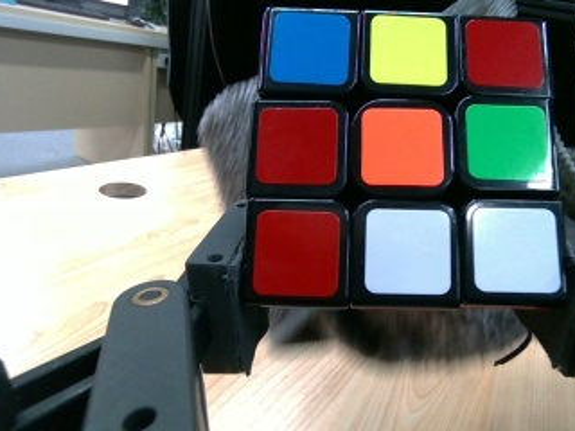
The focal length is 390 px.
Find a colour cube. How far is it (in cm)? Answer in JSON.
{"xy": [406, 218], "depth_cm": 7.7}
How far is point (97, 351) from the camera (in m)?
0.070
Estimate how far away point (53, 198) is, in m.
0.399
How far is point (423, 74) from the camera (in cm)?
8.1
